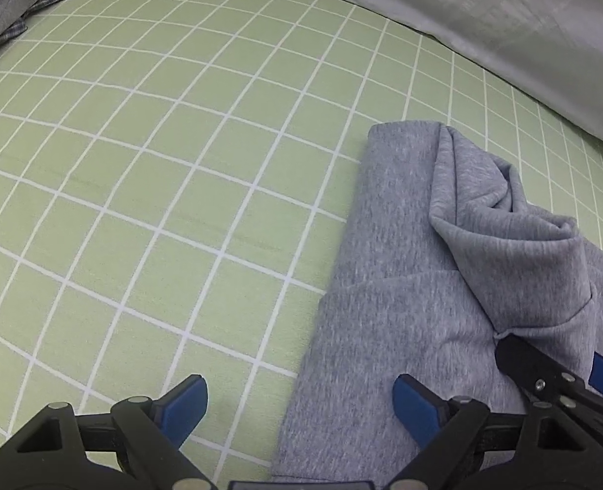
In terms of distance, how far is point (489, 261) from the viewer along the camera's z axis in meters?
0.167

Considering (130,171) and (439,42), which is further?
(439,42)

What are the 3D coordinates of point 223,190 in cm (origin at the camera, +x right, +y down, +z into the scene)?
(-4.5, -3.2, 21.0)

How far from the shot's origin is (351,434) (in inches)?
5.60

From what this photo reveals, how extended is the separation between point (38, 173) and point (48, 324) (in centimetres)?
10.4

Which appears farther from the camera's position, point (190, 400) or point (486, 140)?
point (486, 140)

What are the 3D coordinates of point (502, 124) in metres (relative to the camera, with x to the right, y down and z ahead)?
(0.189, -0.120, 0.297)

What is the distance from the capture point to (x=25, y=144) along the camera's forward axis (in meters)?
0.201

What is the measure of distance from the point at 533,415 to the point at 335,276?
12.4cm

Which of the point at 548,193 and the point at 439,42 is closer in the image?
the point at 548,193

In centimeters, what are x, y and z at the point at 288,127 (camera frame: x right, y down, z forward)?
(-0.9, -8.0, 23.8)

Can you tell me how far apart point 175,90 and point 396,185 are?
0.167 metres

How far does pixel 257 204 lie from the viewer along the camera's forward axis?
0.687 ft

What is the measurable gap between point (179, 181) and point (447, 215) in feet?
0.514

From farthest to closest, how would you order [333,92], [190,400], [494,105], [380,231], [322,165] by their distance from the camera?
[494,105]
[333,92]
[322,165]
[380,231]
[190,400]

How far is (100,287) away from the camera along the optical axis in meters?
0.174

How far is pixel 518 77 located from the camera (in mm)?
324

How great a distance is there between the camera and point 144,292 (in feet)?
0.585

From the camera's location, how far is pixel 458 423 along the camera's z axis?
0.256 ft

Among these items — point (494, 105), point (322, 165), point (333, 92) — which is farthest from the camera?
point (494, 105)

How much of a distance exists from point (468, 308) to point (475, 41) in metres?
0.306

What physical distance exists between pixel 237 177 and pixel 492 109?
25.8cm

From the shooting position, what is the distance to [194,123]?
0.227 meters
